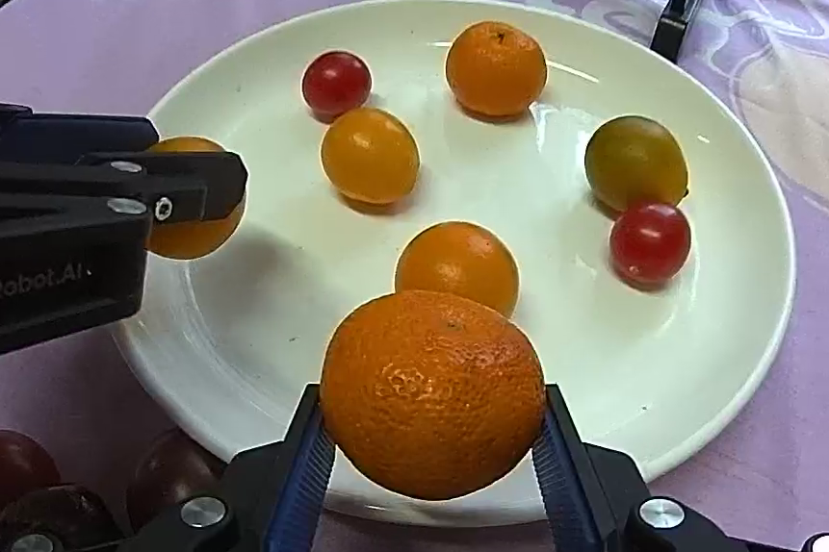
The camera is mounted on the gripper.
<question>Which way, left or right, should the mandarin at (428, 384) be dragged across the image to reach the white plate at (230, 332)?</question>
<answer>Left</answer>
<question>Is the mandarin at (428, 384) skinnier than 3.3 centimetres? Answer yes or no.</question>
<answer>No</answer>
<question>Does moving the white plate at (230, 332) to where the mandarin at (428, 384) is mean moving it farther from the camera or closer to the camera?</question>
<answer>Closer</answer>
